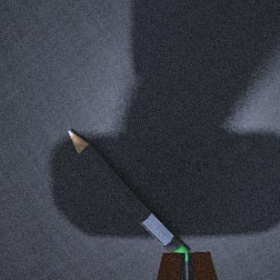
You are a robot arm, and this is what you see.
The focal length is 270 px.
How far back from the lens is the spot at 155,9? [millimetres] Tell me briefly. The spot at 155,9 has a depth from the camera of 138 mm.
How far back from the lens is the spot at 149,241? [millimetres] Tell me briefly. The spot at 149,241 has a depth from the camera of 160 mm.
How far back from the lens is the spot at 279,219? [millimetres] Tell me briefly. The spot at 279,219 has a depth from the camera of 145 mm.
